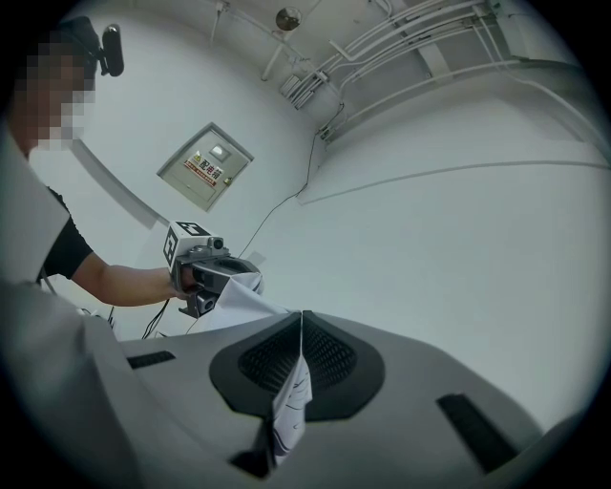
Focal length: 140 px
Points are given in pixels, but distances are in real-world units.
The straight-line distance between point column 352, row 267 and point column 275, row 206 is 88.7 centimeters.
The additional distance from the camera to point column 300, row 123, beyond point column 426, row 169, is 83.7 centimeters.
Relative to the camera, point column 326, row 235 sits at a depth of 66.8 centimeters.
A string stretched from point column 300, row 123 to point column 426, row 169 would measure 137.8 centimeters.
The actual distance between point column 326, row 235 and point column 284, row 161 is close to 91.1 centimeters.
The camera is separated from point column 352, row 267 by 46.5 centimeters.
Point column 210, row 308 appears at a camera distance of 21.0 centimeters.
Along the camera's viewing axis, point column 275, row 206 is 115.7 centimeters out.
